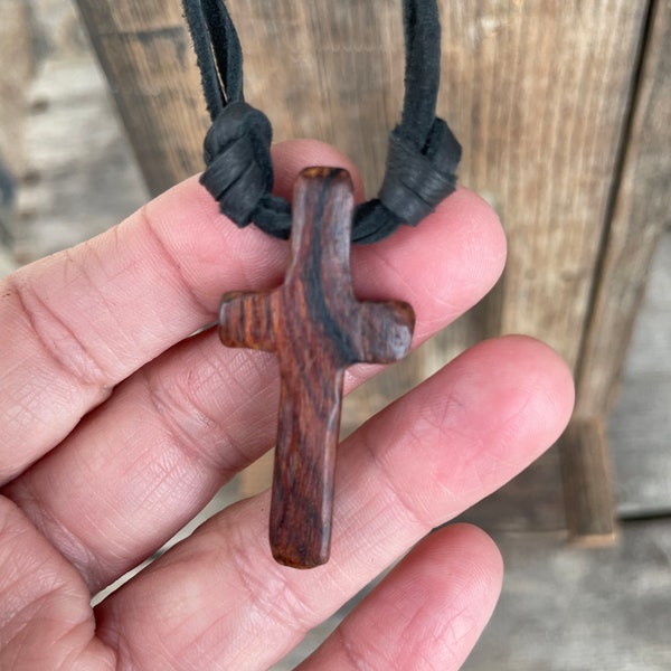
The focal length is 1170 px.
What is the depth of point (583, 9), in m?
0.155
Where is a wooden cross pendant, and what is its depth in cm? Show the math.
Position in the image: (313, 356)
Edge pixels: (300, 567), (327, 168)
Apparent size = sqrt((327 - 300)^2 + (567 - 168)^2) = 400 px
Physical size: about 5.0 cm
Depth = focal length * physical size / apparent size = 1170 * 5.0 / 400 = 14.6 cm
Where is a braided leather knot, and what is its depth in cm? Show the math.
Position in the image: (238, 161)
Edge pixels: (237, 224), (239, 102)
Apparent size = sqrt((239 - 237)^2 + (224 - 102)^2) = 122 px
Physical size: about 1.5 cm
Depth = focal length * physical size / apparent size = 1170 * 1.5 / 122 = 14.4 cm
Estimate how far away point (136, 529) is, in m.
0.173
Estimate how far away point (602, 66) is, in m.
0.161
